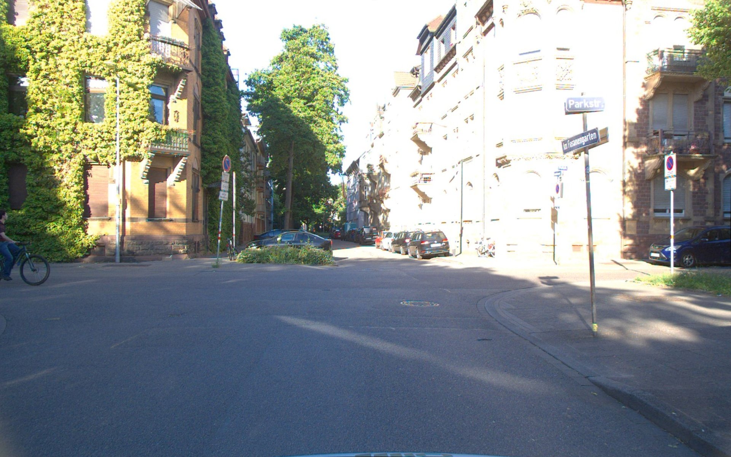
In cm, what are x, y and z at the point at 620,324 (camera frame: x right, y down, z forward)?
(370, 141, 915)

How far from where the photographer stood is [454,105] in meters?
40.1

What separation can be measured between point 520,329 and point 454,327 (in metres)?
0.99

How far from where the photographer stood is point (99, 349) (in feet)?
25.3

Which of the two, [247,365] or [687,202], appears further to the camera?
[687,202]

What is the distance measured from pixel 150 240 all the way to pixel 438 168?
23.5 meters

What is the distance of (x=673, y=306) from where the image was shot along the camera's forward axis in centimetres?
1064

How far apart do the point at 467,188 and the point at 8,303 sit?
27421 millimetres

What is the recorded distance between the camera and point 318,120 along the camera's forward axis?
162 ft

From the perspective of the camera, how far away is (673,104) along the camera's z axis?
1130 inches

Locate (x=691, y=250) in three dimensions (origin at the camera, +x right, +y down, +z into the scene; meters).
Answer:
(12.99, 0.97, 25.00)

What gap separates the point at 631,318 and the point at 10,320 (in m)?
10.1

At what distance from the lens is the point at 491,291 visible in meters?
14.7

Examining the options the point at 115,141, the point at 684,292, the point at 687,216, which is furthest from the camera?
the point at 687,216

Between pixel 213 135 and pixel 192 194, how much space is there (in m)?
4.06

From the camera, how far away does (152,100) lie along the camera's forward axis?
83.3 feet

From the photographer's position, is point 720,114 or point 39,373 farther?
point 720,114

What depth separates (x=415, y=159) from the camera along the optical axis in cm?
5275

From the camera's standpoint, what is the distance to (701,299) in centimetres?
1171

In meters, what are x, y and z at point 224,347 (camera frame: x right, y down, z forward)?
(-1.82, 1.45, 7.58)

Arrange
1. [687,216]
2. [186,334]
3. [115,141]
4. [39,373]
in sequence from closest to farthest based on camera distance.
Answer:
[39,373], [186,334], [115,141], [687,216]

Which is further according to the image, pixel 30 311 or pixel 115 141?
pixel 115 141

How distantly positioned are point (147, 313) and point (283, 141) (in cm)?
4019
